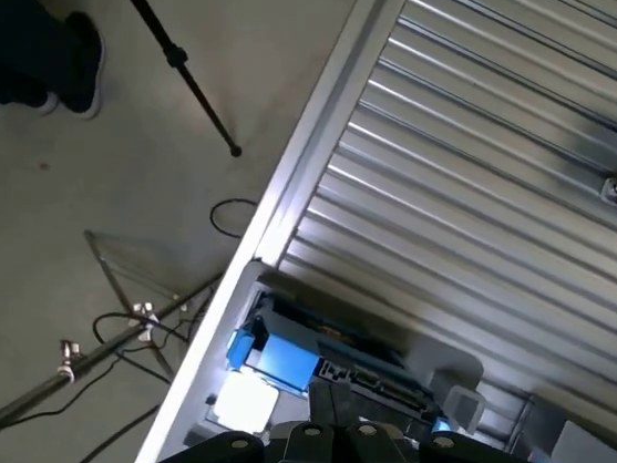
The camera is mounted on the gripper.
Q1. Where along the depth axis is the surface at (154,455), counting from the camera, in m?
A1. 0.356

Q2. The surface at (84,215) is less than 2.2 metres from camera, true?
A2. Yes

